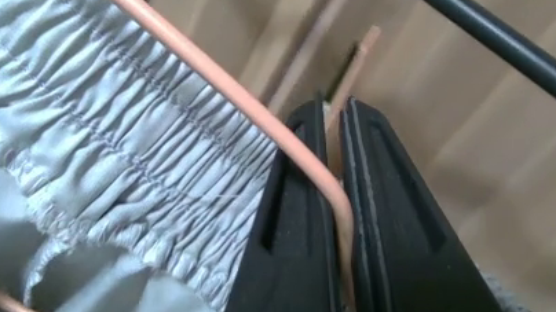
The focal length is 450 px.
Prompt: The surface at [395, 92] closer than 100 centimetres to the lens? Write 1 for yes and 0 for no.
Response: 1

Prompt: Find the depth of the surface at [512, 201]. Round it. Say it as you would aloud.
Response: fifty-four centimetres

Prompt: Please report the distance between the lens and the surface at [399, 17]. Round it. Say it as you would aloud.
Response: fifty-two centimetres

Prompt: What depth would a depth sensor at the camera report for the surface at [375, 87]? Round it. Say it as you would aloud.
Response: fifty-seven centimetres

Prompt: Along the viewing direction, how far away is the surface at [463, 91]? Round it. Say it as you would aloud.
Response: fifty-two centimetres

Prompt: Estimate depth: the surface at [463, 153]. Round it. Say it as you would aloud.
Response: fifty-five centimetres

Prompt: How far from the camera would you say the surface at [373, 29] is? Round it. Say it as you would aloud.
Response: fifty-three centimetres

